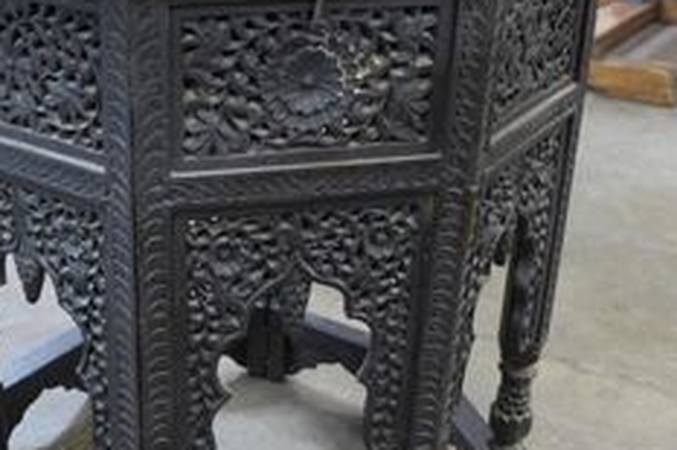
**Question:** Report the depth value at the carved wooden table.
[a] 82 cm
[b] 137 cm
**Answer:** [a] 82 cm

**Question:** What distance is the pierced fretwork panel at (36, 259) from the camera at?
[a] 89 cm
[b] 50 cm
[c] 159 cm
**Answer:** [a] 89 cm

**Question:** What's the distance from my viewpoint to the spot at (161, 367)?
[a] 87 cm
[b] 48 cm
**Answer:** [a] 87 cm

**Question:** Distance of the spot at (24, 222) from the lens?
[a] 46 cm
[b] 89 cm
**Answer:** [b] 89 cm

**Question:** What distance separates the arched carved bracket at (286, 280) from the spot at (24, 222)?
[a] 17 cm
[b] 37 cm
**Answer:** [a] 17 cm

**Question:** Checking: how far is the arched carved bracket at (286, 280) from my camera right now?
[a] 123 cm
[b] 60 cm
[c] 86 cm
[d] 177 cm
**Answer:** [c] 86 cm

